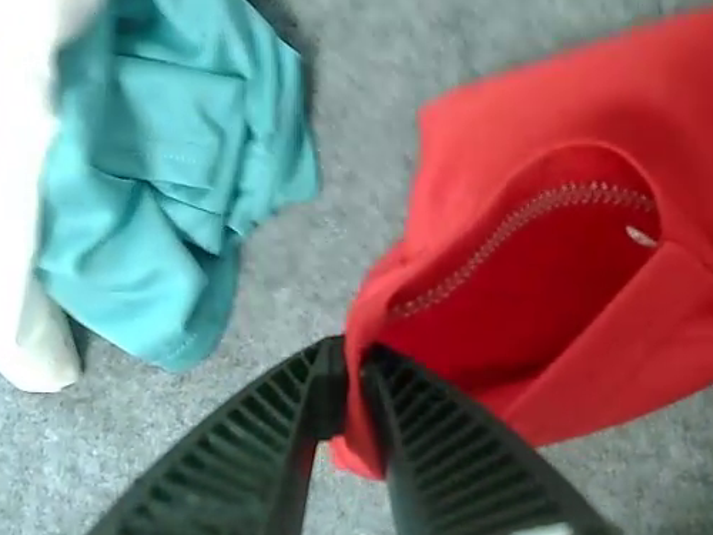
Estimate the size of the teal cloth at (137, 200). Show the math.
Actual span ≈ 14.1 cm
Edges: (66, 310), (258, 15)
Span in pixels = √((258 - 66)² + (310 - 15)²) = 352 px
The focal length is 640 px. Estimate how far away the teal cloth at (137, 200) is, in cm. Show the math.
Distance = focal length × actual span / span in pixels = 640 × 14.1 / 352 = 25.6 cm
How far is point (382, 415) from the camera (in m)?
0.112
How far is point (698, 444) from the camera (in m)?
0.224
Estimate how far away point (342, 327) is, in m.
0.261
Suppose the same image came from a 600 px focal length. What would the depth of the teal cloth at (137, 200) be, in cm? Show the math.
Distance = focal length × actual span / span in pixels = 600 × 14.1 / 352 = 24.0 cm
